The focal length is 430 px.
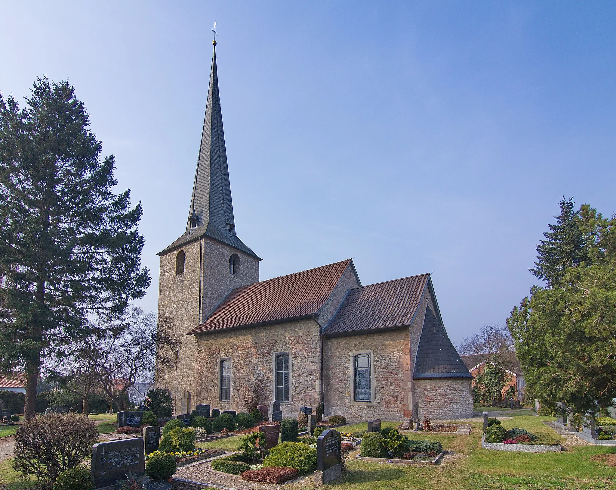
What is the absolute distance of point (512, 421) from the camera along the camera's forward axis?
55.4ft

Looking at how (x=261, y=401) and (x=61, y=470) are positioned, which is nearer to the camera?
(x=61, y=470)

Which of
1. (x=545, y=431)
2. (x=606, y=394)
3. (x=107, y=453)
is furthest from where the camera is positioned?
(x=545, y=431)

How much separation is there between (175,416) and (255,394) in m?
4.62

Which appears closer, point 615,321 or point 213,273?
point 615,321

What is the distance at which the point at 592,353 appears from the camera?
829 centimetres

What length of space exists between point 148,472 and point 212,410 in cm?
1139

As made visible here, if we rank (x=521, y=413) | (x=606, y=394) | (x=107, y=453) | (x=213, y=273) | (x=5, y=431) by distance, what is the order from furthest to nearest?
(x=213, y=273) → (x=521, y=413) → (x=5, y=431) → (x=606, y=394) → (x=107, y=453)

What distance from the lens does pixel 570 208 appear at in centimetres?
2881

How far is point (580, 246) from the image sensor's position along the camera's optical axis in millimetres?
27672

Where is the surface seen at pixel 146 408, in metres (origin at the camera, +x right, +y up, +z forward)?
(-8.16, -8.24, 21.95)

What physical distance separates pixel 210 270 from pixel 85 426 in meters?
17.8

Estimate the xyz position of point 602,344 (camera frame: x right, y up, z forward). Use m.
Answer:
(5.57, -1.88, 8.20)

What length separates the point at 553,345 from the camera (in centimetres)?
905

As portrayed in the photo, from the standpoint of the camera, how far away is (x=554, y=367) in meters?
9.38

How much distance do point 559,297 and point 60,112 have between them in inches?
838

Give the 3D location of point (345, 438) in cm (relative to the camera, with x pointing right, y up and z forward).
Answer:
(110, -571, 1280)

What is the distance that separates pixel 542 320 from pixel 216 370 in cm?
1819

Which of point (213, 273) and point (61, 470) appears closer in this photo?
point (61, 470)

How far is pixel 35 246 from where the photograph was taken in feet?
58.0

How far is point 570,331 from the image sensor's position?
8.70 m

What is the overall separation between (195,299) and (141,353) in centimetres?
425

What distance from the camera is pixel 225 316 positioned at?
2495cm
